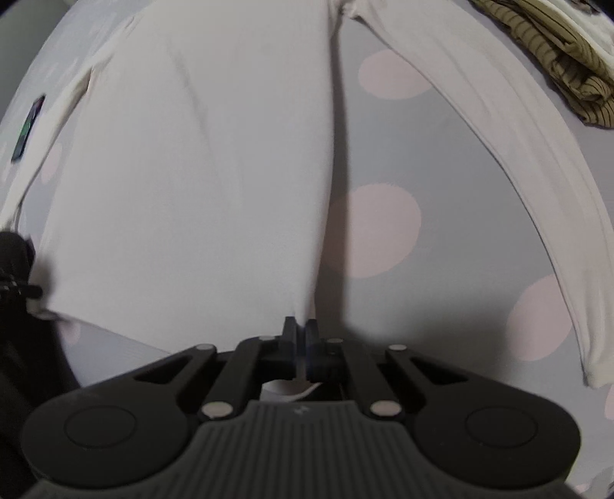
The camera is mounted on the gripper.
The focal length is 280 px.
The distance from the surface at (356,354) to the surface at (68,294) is 34.3 centimeters.
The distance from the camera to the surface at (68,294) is 25.8 centimeters.
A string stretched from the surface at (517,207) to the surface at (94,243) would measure 40.2 centimeters.
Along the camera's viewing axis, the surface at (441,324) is 18.1 centimeters out.
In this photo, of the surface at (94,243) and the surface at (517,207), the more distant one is the surface at (94,243).
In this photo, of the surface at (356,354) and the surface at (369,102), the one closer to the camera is the surface at (356,354).
